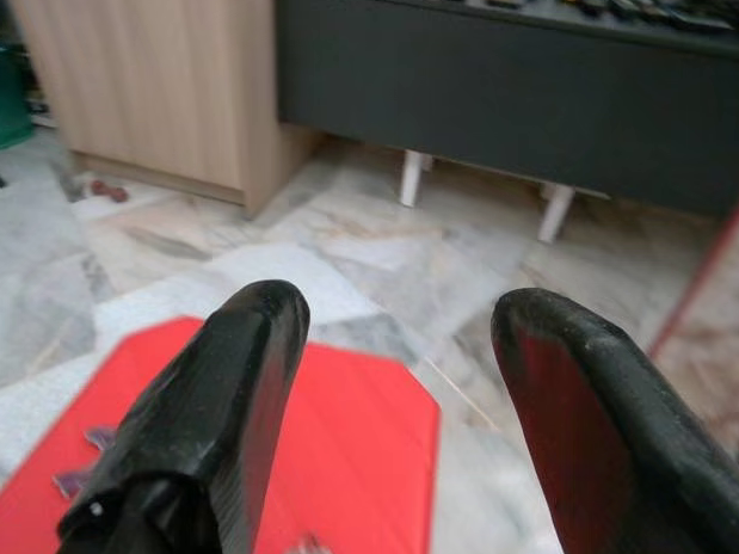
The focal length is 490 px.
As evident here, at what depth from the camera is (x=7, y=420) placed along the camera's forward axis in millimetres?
780

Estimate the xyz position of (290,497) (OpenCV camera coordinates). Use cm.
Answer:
(-5.1, 14.2, 30.7)

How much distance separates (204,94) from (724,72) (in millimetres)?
1056

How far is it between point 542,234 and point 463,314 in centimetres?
40.2

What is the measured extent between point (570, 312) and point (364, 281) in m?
1.040

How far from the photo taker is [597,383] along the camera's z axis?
0.213 feet

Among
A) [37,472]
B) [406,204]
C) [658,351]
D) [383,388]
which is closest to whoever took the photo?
[37,472]

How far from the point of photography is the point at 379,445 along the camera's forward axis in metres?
0.342

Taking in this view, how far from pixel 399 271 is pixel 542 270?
0.373m

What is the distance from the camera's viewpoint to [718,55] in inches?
34.63

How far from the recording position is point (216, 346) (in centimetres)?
6.7

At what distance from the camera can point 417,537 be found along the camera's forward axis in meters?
0.296

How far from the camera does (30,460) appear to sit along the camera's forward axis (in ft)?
1.011

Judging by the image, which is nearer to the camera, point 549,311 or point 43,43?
point 549,311

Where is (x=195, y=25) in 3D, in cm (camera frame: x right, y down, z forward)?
(-36.2, -52.2, 97.2)

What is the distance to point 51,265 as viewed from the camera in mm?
1042

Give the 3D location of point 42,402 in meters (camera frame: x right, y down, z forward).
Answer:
(-0.561, 0.216, 0.808)

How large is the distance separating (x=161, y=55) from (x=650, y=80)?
1025 millimetres

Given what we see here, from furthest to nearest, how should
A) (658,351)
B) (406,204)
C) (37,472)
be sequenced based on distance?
(406,204) → (658,351) → (37,472)

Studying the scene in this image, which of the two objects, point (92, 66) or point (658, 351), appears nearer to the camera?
point (658, 351)

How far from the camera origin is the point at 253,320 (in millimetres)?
73

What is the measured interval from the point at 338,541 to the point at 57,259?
1.051 m

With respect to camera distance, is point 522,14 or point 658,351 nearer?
point 658,351
